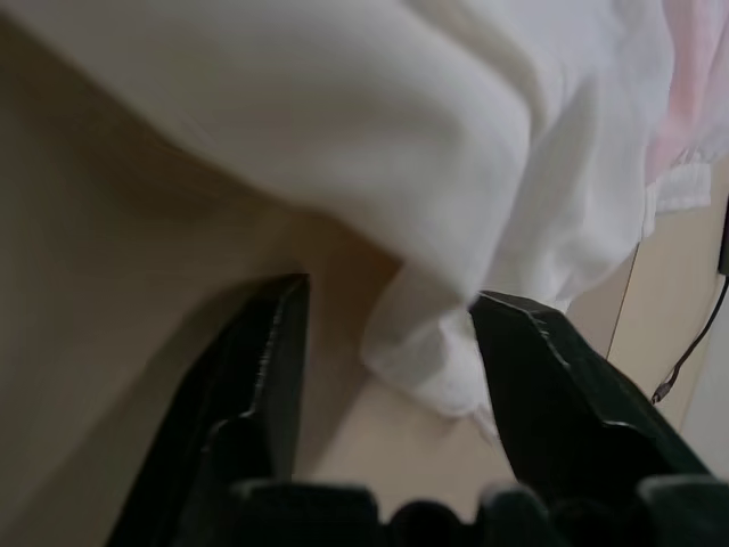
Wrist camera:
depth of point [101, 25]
~69 mm
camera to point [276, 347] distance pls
~71 mm
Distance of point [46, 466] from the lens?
~77 mm
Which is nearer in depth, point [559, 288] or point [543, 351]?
point [543, 351]
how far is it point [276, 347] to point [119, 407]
~37 mm
